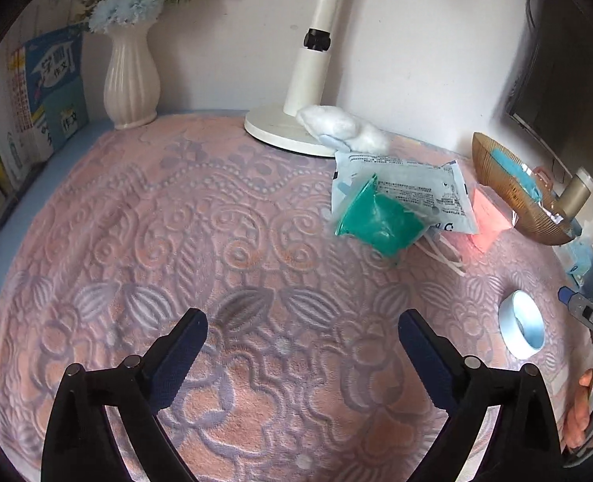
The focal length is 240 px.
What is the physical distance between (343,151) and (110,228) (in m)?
0.21

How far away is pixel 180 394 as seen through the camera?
0.09 m

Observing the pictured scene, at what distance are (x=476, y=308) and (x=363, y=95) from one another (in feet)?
1.19

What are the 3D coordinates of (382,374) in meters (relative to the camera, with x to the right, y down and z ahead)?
(0.049, 0.077, 0.118)

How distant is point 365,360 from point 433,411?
0.197ft

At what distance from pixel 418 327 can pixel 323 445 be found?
0.247ft

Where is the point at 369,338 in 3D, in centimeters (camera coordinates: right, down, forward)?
(4.3, 5.9, 13.2)

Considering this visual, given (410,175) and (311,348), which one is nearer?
(311,348)

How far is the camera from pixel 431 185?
18.6cm

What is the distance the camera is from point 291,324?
0.427 ft

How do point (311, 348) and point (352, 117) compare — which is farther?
point (352, 117)

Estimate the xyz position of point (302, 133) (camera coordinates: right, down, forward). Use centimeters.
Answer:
(0.6, -11.9, 25.0)

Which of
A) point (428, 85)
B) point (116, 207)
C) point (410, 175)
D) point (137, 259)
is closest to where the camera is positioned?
point (137, 259)

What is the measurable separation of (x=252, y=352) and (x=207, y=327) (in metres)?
0.03

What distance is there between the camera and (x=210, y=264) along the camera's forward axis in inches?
5.69

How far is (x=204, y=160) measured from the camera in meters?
0.21

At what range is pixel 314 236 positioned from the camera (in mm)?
177

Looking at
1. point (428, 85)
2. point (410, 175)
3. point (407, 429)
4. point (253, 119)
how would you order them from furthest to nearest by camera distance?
point (428, 85) → point (253, 119) → point (410, 175) → point (407, 429)

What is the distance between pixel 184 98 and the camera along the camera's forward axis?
0.32 meters

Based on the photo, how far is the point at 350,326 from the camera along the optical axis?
0.14 metres

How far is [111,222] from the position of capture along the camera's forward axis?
0.14 meters

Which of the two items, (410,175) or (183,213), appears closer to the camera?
(183,213)
